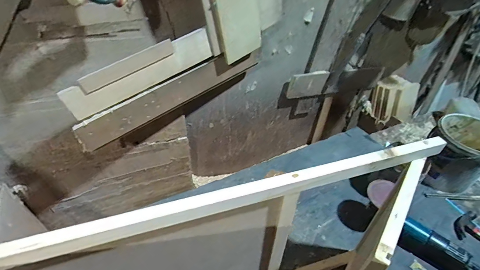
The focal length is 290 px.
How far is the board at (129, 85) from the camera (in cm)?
67.4
